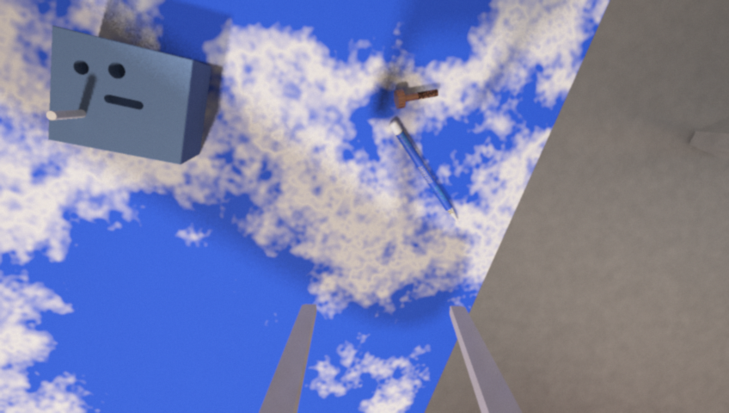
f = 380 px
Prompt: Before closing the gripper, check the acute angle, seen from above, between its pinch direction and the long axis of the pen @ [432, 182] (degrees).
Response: 54

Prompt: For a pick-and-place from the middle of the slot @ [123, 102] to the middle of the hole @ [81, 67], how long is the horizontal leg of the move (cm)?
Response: 2.8

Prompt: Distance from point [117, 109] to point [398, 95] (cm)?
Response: 18.8

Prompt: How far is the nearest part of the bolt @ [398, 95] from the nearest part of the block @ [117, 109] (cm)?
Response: 13.7

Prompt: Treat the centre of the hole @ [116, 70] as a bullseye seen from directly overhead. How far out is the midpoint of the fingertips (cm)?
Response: 18.3

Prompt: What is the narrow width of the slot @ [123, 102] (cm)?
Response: 0.5

